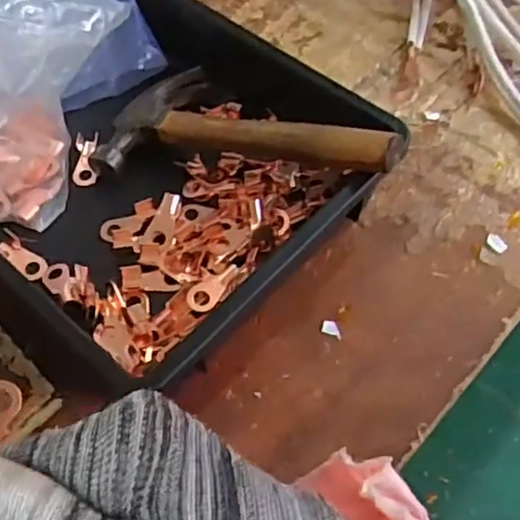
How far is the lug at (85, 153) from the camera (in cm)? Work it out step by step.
Edges: (81, 135), (81, 187)
Real size across the line of sight ≈ 3.9 cm
Size in pixels = 187 - 135 = 52 px
Focal length ≈ 650 px
Distance = focal length · real size / size in pixels = 650 · 3.9 / 52 = 48.8 cm
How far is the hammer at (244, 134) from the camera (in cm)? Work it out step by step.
Edges: (98, 146), (405, 148)
Real size across the line of sight ≈ 21.2 cm
Size in pixels = √((405 - 98)² + (148 - 146)²) = 307 px
Distance = focal length · real size / size in pixels = 650 · 21.2 / 307 = 44.9 cm
